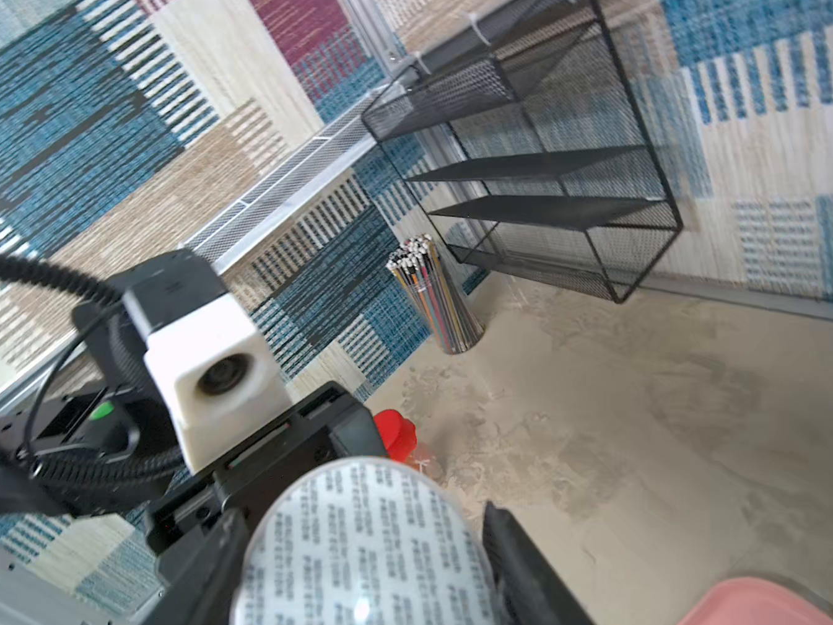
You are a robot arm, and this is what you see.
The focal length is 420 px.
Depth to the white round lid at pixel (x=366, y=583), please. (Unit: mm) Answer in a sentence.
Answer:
The white round lid at pixel (x=366, y=583) appears at a camera distance of 81mm.
